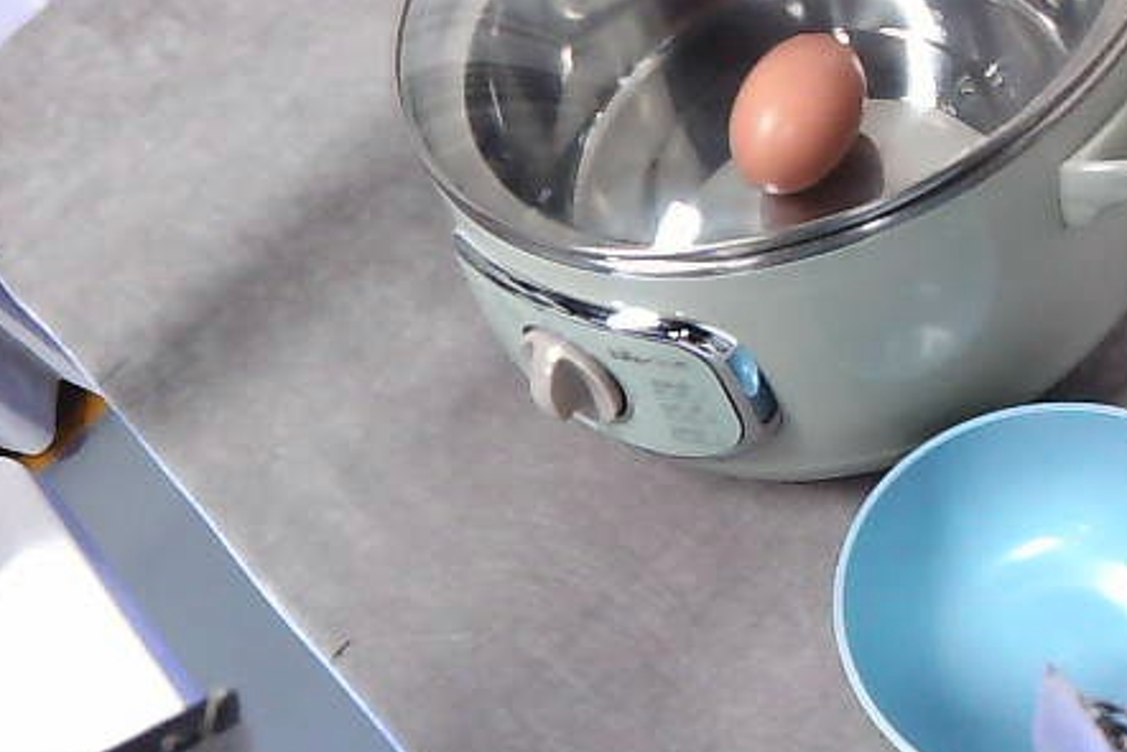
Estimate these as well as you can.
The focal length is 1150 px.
What's the depth of the blue plate located at (1084, 541) in this frame?
Answer: 0.356 m
Teleop here, how wide is the brown egg located at (796, 110) so I can set the jaws?
Answer: 0.052 m
